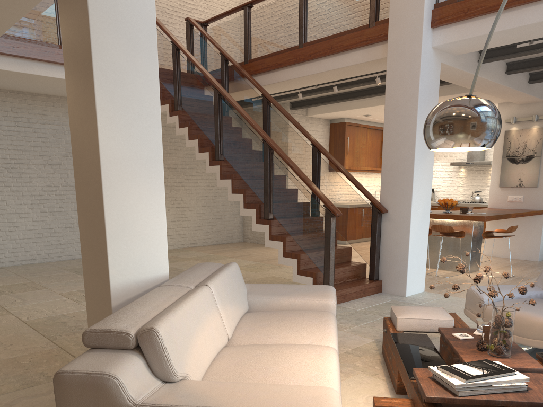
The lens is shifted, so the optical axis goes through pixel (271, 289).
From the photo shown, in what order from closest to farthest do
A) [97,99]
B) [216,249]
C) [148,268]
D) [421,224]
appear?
[97,99], [148,268], [421,224], [216,249]

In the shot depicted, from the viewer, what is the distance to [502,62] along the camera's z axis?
6476 mm

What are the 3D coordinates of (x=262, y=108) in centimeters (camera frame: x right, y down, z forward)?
(-14, -272, 694)

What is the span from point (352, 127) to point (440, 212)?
391cm

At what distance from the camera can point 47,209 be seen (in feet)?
26.8

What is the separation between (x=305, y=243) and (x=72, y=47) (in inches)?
127

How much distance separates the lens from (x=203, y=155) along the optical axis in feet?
21.7

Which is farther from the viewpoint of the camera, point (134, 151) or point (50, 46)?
point (50, 46)

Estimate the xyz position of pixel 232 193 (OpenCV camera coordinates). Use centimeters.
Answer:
(-53, -130, 627)

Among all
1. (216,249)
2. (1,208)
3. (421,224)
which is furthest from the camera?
(216,249)

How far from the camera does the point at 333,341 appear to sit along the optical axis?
2865 millimetres

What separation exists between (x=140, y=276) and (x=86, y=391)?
5.00 feet

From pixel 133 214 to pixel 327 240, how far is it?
8.56ft

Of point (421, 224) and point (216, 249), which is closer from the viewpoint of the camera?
point (421, 224)

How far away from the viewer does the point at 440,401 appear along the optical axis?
2.13 meters

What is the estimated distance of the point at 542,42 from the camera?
5.01 m

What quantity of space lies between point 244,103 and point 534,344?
5.58m

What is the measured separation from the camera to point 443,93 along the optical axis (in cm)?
779

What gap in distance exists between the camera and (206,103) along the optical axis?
6.47 meters

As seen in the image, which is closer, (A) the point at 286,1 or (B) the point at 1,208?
(A) the point at 286,1

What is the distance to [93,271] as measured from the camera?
3.21 metres

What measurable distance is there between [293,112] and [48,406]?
27.5 ft

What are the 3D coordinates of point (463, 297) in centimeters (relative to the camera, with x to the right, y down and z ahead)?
(237, 9, 569)
